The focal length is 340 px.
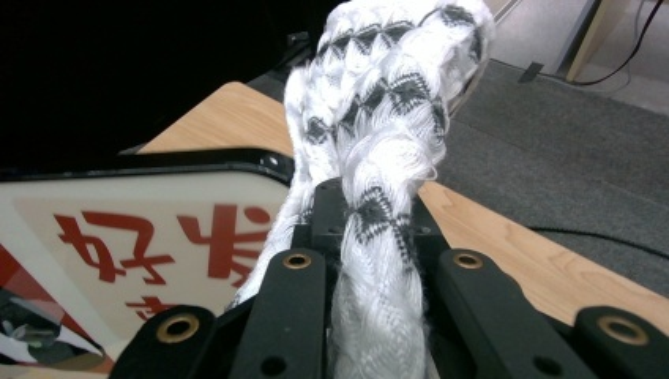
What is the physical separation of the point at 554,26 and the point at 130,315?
1941 mm

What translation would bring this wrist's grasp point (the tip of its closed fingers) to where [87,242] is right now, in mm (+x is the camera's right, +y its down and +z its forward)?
(-117, 17, 37)

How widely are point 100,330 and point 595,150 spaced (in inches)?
55.97

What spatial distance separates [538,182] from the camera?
3.692 feet

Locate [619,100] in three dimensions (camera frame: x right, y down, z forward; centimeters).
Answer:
(105.6, -32.8, 125.6)

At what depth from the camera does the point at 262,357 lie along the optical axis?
5.0cm

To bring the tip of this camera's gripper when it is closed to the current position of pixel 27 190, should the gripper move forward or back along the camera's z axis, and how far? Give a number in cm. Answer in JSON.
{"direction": "forward", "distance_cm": 2.1}

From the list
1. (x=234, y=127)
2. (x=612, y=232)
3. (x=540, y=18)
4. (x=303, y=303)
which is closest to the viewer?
(x=303, y=303)

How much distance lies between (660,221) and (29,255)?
1.38 metres

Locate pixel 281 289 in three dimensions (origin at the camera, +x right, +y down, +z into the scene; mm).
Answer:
(-10, 19, 64)

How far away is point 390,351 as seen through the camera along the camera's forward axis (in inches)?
2.61

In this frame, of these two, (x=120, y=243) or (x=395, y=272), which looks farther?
(x=120, y=243)

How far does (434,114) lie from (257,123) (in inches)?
19.69

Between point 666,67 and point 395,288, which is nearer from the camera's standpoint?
point 395,288

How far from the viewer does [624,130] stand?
118.4cm

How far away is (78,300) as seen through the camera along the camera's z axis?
177 millimetres

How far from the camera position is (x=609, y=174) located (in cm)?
110.0

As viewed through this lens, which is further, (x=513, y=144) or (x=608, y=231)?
(x=513, y=144)

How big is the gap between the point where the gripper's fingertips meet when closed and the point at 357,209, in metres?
0.04

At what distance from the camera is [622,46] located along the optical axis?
1355mm

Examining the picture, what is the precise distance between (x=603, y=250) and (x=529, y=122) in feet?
1.69

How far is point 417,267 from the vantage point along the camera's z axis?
0.07 metres

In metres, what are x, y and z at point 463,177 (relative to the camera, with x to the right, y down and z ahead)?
(0.449, -0.040, 1.186)

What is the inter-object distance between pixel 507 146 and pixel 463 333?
132.5 centimetres

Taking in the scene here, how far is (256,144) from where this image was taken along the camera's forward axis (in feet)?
1.73

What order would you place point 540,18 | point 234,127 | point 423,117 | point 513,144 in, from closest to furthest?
point 423,117 → point 234,127 → point 513,144 → point 540,18

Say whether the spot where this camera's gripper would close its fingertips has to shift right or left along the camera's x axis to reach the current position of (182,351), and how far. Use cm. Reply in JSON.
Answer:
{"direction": "left", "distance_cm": 3.2}
